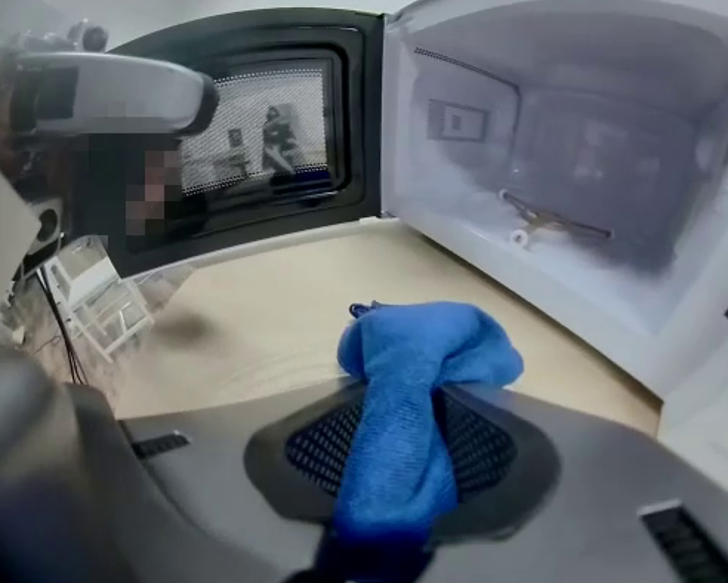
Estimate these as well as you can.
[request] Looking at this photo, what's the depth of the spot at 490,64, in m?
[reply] 0.174 m
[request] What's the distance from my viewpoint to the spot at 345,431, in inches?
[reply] 3.6 in
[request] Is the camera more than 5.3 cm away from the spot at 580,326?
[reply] yes
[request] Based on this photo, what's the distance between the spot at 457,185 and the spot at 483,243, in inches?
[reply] 6.4 in
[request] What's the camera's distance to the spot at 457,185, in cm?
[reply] 28.3 cm
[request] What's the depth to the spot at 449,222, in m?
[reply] 0.197 m
